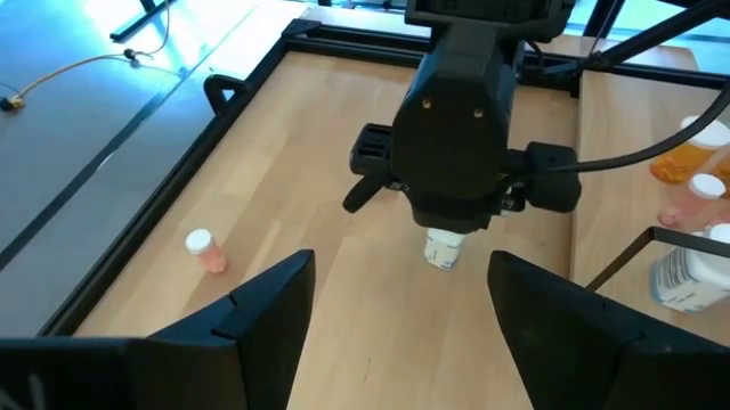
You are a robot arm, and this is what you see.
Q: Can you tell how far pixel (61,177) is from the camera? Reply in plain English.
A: I'd say 1.76 meters.
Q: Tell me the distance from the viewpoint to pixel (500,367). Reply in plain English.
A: The camera is 0.36 meters from pixel (500,367).
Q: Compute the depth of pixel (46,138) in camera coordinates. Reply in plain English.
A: Estimated at 1.93 meters.
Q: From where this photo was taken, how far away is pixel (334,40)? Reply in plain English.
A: I'd say 0.71 meters.
